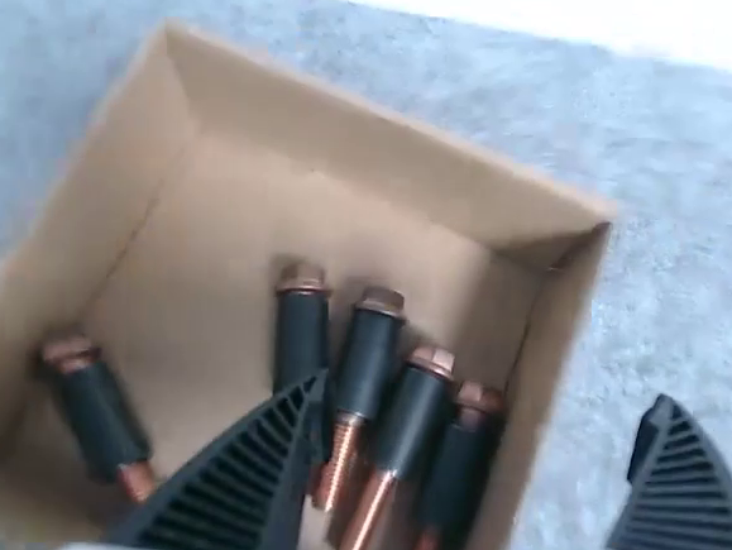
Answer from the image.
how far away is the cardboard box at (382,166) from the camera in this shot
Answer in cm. About 20.6 centimetres
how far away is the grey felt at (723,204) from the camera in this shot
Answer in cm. About 23.9 centimetres
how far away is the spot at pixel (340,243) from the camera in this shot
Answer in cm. About 22.3 centimetres
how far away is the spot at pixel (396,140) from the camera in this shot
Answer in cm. About 18.8 centimetres
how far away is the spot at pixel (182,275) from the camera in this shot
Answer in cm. About 21.6 centimetres
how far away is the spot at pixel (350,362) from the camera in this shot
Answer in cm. About 19.6 centimetres
